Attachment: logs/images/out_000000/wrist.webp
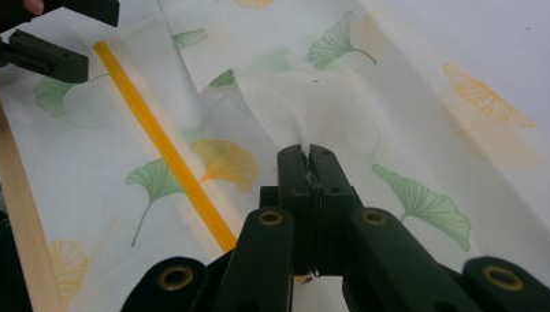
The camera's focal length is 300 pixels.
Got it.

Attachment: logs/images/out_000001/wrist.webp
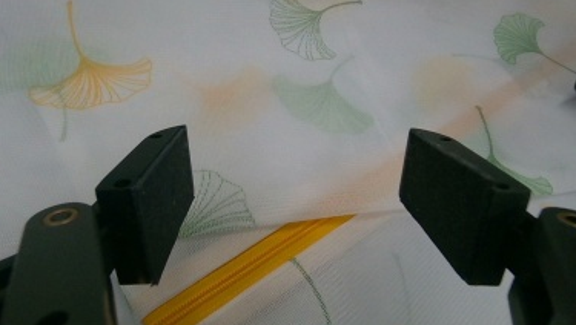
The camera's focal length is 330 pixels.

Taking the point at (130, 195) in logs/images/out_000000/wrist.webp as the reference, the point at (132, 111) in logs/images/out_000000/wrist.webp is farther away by 35 mm.
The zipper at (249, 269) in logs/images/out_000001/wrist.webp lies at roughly 124 mm from the camera.
